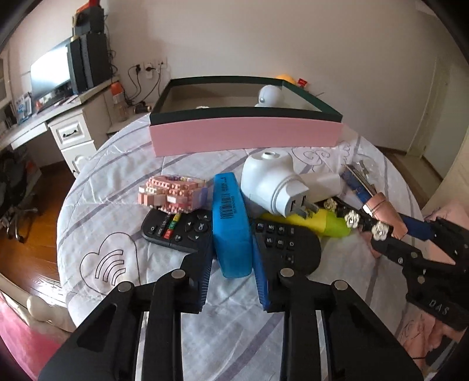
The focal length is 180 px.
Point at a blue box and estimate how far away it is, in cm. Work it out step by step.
Pixel: (232, 226)
Edge pixels: (212, 227), (249, 223)
Apparent span = √((249 − 212)² + (227 − 223)²) = 37 px
Actual span ≈ 2.6 cm
Distance from the camera = focal length × actual span ÷ apparent span = 180 × 2.6 ÷ 37 = 12.6 cm
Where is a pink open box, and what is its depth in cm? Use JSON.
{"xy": [246, 138], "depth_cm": 22.6}
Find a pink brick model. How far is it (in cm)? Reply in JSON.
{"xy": [173, 193], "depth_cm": 12.8}
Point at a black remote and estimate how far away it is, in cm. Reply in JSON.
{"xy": [188, 231], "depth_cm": 13.5}
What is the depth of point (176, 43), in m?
0.85
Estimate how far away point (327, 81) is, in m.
1.16
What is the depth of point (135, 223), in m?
0.15
